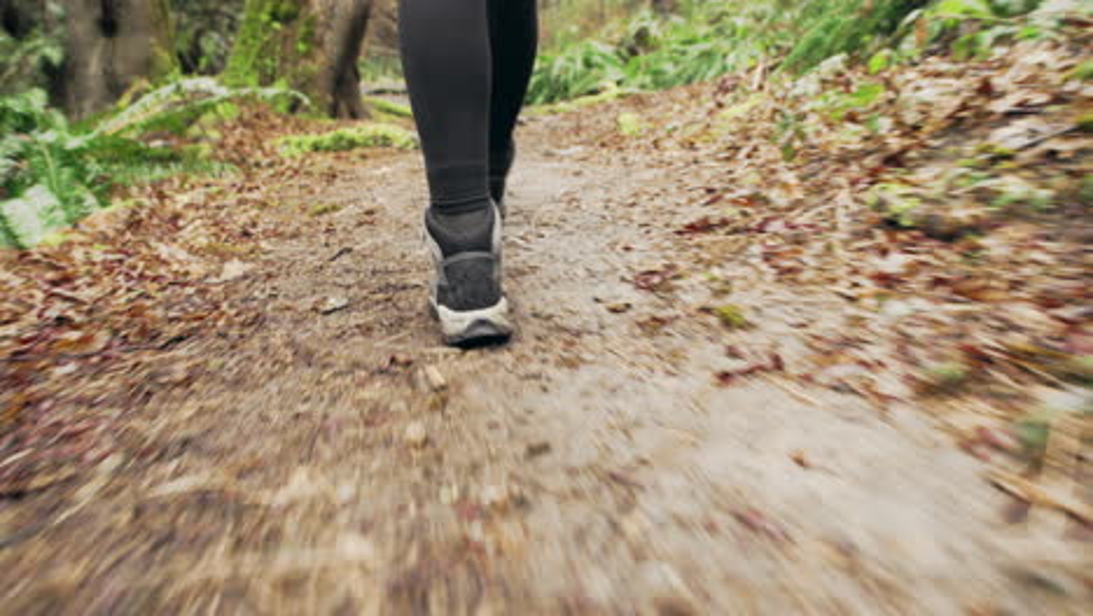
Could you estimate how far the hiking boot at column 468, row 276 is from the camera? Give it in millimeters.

Close to 778 mm.

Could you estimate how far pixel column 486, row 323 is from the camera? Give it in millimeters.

Close to 775 mm.

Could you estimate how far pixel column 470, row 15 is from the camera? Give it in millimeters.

Close to 738 mm.

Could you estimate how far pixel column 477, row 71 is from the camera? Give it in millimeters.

Close to 753 mm.

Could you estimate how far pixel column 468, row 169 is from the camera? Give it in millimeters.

Close to 782 mm.

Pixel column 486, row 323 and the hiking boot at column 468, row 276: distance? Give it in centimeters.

Looks like 6.0 cm.

